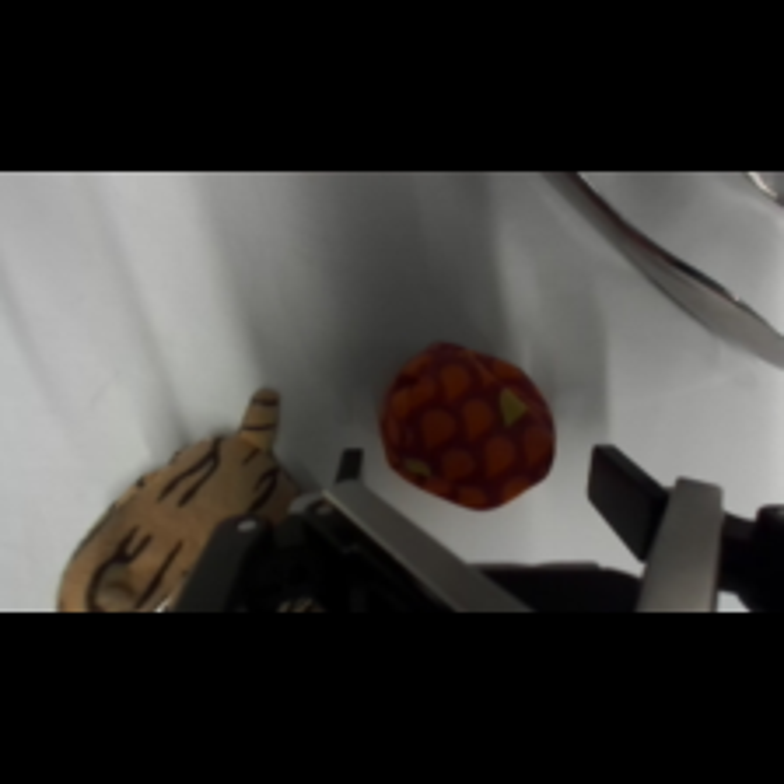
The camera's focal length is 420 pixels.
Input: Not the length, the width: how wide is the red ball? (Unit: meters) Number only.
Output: 0.065
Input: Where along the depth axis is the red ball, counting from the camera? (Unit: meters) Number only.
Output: 0.150
